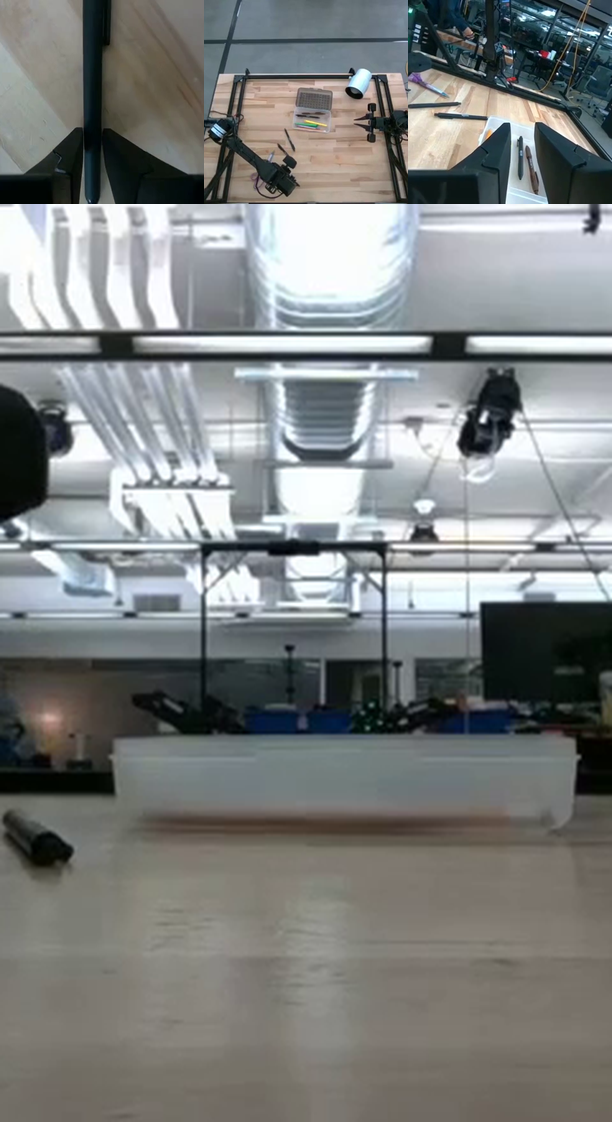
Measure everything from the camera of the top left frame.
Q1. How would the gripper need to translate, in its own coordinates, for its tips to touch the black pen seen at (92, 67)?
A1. 0.1cm to the left, 4.0cm up, 0.2cm forward

